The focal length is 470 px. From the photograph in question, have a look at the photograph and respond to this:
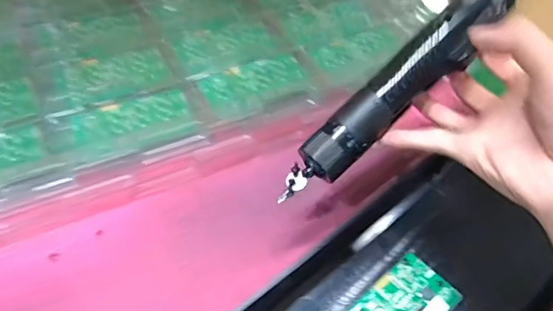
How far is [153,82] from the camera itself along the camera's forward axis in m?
0.451

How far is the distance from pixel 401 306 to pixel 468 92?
6.71 inches

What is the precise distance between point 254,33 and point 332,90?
115mm

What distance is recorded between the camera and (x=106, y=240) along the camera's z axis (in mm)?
364

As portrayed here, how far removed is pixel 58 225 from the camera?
0.369 metres

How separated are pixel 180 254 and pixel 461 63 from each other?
245 millimetres

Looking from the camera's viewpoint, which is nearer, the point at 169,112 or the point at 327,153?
the point at 327,153

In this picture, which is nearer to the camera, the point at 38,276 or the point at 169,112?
the point at 38,276

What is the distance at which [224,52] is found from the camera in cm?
47.3

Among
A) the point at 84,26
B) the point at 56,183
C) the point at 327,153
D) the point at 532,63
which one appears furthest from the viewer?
the point at 84,26

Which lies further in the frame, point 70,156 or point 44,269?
point 70,156

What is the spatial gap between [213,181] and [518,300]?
0.806ft

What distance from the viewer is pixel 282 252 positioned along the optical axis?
1.152ft

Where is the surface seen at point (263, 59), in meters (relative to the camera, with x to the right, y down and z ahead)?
(-0.011, -0.091, 0.465)

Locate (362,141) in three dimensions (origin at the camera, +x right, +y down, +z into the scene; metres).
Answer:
(0.059, -0.009, 0.316)

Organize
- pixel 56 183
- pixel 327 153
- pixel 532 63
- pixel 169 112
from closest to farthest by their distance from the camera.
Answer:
pixel 532 63, pixel 327 153, pixel 56 183, pixel 169 112

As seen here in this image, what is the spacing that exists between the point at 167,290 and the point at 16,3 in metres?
0.367

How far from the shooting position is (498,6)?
1.096ft

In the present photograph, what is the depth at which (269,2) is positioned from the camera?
535 mm

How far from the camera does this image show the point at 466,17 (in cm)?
32.7

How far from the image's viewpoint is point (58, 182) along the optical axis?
1.251 ft

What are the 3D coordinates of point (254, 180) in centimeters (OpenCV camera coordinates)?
(-1.7, 2.1, 38.6)

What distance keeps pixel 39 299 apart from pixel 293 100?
9.63 inches
